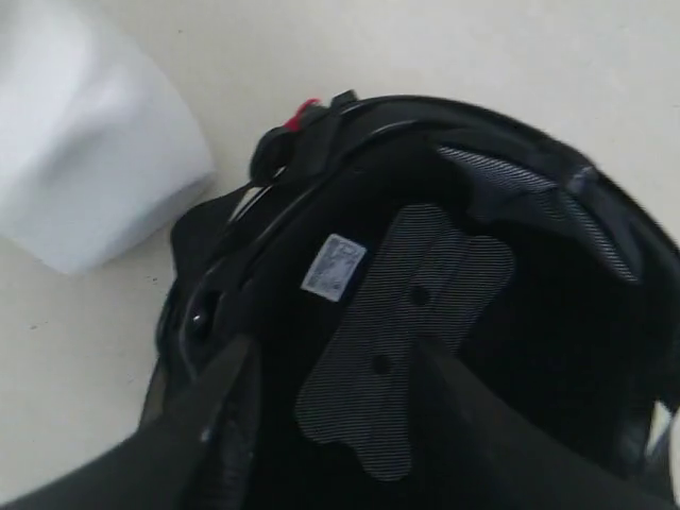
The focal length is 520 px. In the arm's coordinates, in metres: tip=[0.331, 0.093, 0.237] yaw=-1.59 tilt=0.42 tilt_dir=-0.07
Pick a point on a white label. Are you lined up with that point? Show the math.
White label: pixel (335, 267)
Where the gripper would land: (322, 305)
Error right in the image: about 0.008 m
Error up in the image: about 0.024 m
Image right, in the arm's axes = (cos(yaw), sin(yaw)) = (cos(-1.59), sin(-1.59)) = (-0.019, -1.000)
Image up, in the arm's axes = (-sin(yaw), cos(yaw)) = (1.000, -0.019)
Move = error right * image right + error up * image up = 0.008 * (-0.019, -1.000) + 0.024 * (1.000, -0.019) = (0.024, -0.008) m
Goal = tip + move = (0.331, 0.093) + (0.024, -0.008) = (0.355, 0.085) m
Length of the move = sqrt(0.024^2 + (-0.008)^2) = 0.025 m
Lined up (within 0.02 m)? 0.025 >= 0.02, so no
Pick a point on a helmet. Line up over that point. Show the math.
Helmet: pixel (510, 276)
Where the gripper would land: (322, 305)
Error right in the image: about 0.108 m
Error up in the image: about 0.021 m
Image right, in the arm's axes = (cos(yaw), sin(yaw)) = (cos(-1.59), sin(-1.59)) = (-0.019, -1.000)
Image up, in the arm's axes = (-sin(yaw), cos(yaw)) = (1.000, -0.019)
Move = error right * image right + error up * image up = 0.108 * (-0.019, -1.000) + 0.021 * (1.000, -0.019) = (0.019, -0.108) m
Goal = tip + move = (0.331, 0.093) + (0.019, -0.108) = (0.350, -0.015) m
Length of the move = sqrt(0.019^2 + (-0.108)^2) = 0.110 m
Lined up before moving (within 0.02 m)? 0.110 >= 0.02, so no
